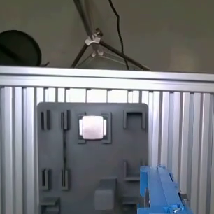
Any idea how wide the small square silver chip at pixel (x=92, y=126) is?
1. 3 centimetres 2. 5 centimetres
2
